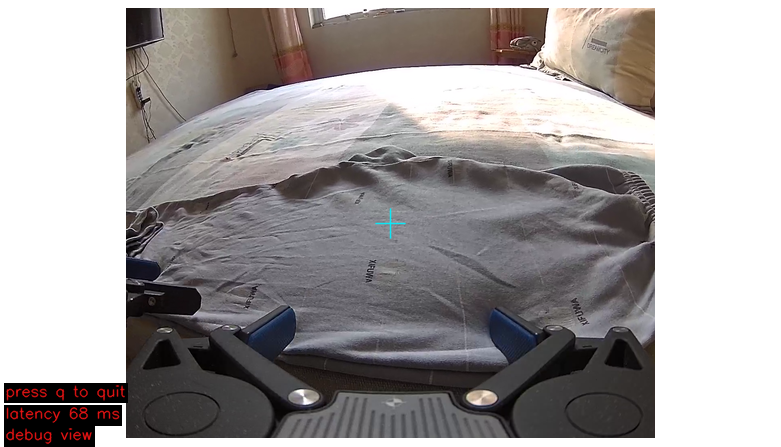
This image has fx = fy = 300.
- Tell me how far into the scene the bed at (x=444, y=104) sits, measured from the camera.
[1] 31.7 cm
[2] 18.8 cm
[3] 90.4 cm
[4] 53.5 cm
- [4] 53.5 cm
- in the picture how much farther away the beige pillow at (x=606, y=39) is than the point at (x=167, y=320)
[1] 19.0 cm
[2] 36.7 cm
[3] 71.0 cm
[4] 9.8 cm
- [2] 36.7 cm
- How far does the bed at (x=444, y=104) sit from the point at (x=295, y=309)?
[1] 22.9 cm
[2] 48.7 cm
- [2] 48.7 cm
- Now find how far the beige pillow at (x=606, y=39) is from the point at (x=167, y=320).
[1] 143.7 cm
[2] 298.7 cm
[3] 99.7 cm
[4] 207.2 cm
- [3] 99.7 cm
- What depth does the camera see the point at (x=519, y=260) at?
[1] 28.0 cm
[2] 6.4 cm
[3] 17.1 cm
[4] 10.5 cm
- [3] 17.1 cm
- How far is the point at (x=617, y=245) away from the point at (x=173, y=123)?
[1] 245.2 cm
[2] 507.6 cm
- [1] 245.2 cm
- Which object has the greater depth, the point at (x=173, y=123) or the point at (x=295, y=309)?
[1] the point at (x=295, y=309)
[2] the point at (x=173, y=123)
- [2] the point at (x=173, y=123)
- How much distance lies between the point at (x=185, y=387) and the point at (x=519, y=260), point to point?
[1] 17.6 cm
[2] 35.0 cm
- [1] 17.6 cm
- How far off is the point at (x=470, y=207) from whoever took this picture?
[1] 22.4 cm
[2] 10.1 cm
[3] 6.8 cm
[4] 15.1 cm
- [1] 22.4 cm
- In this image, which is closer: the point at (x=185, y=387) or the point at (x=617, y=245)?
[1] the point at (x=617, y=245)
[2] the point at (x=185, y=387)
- [2] the point at (x=185, y=387)
